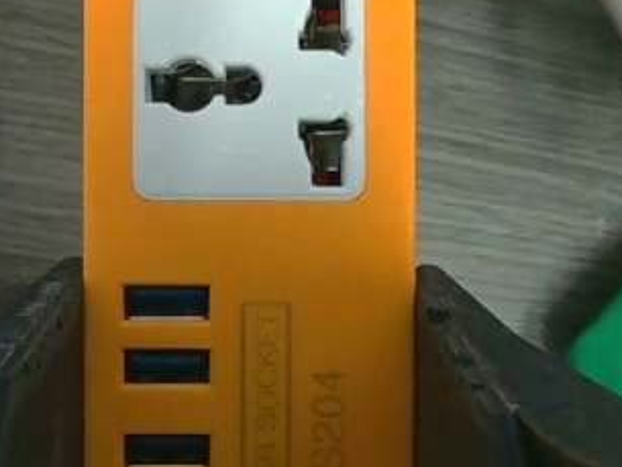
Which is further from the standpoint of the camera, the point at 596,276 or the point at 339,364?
the point at 596,276

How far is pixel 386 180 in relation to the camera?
0.13m

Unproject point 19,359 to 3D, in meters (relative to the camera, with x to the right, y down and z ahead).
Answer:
(-0.034, 0.015, 0.101)

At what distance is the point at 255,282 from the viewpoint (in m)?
0.13

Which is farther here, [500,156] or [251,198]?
[500,156]

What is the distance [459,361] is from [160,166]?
52 mm

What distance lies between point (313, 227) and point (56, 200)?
81 mm

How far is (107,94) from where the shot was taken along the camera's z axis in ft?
0.42

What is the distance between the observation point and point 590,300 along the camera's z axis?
0.22 meters

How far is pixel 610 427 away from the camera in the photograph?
8.3 centimetres

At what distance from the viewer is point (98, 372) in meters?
0.13

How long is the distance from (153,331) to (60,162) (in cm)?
7.3

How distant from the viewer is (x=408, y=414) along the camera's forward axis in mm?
131

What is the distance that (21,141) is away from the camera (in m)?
0.19

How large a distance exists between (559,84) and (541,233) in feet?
0.12

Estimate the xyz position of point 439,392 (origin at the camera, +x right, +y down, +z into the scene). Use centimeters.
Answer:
(1.6, 2.0, 11.4)

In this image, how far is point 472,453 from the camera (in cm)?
9.9

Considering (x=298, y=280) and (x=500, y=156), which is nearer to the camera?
(x=298, y=280)

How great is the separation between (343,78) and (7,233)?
0.09 m

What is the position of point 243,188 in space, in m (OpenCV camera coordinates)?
(-0.010, -0.007, 0.129)
